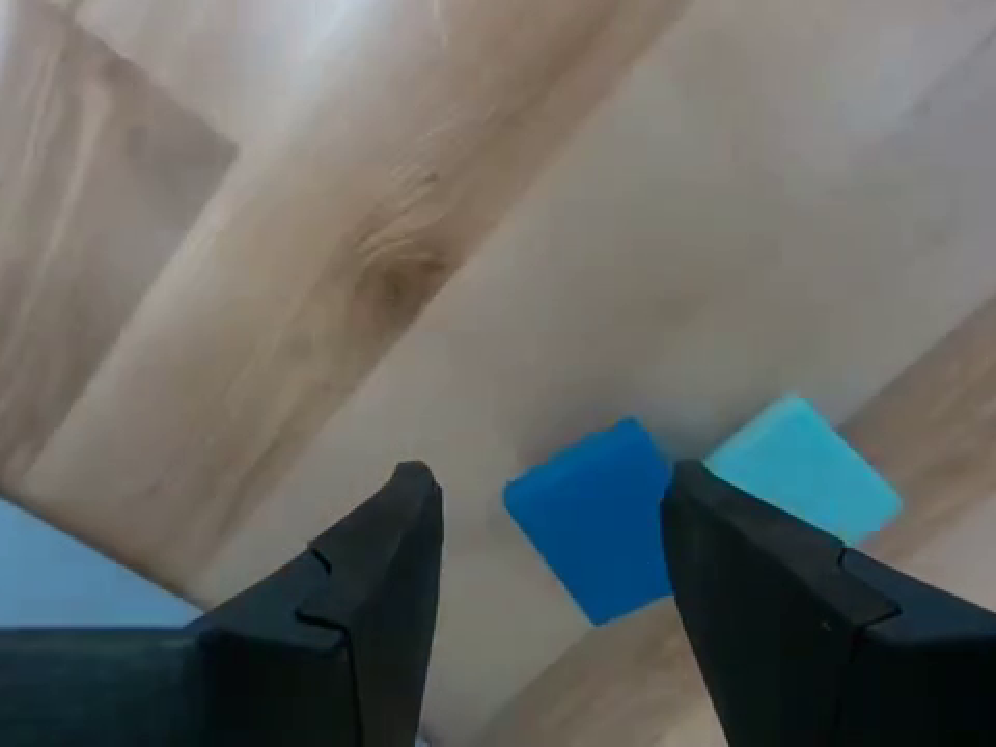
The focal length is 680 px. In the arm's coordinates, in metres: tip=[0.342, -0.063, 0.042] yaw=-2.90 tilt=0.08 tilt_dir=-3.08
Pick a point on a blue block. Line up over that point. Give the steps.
Blue block: at (596, 519)
Where the gripper would land: (521, 405)
Gap right in the picture ~ 0.013 m
Gap up in the picture ~ -0.018 m
Picture right, in the arm's axes = (cos(yaw), sin(yaw)) = (cos(-2.90), sin(-2.90)) = (-0.971, -0.239)
Picture up, in the arm's axes = (-sin(yaw), cos(yaw)) = (0.239, -0.971)
Move = gap right * picture right + gap up * picture up = 0.013 * (-0.971, -0.239) + (-0.018) * (0.239, -0.971) = (-0.017, 0.014) m
Target = tip + move = (0.342, -0.063) + (-0.017, 0.014) = (0.325, -0.049) m
Distance to move = sqrt((-0.017)**2 + 0.014**2) = 0.022 m
Lined up to begin with (within 0.02 m)? 0.022 >= 0.02, so no
